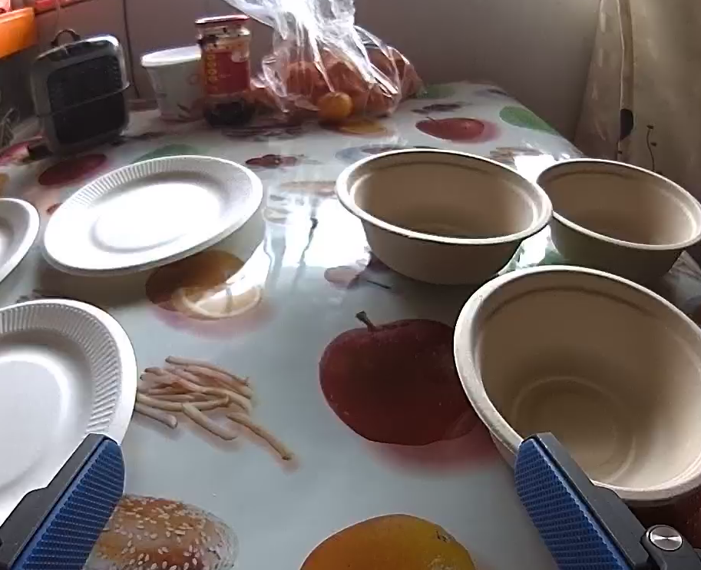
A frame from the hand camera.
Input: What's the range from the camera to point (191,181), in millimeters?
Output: Roughly 382 mm.
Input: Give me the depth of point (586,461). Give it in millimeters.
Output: Roughly 180 mm.
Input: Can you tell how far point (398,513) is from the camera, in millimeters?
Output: Roughly 166 mm.
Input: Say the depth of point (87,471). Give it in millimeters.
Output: Roughly 84 mm.
